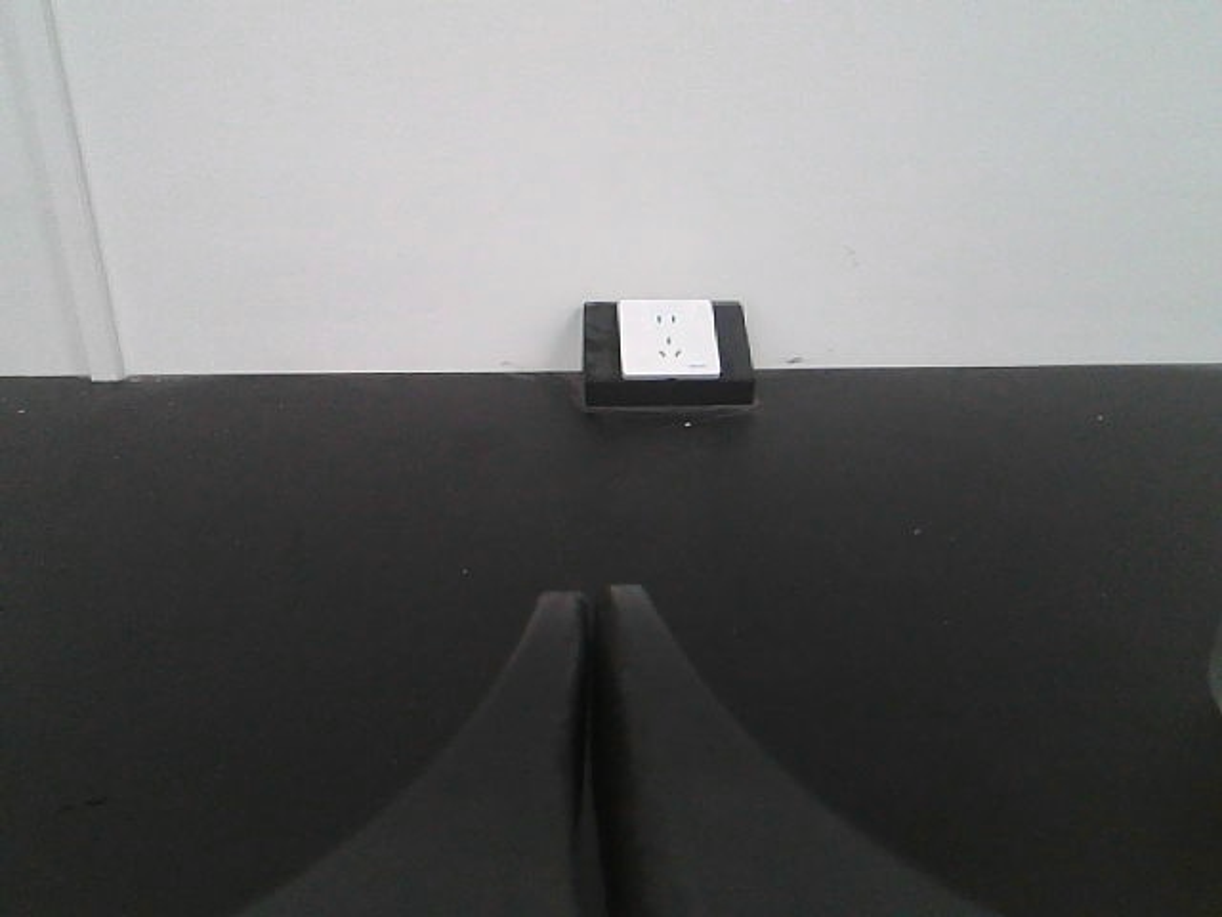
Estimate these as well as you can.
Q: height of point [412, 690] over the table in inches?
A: Its height is 0.0in.
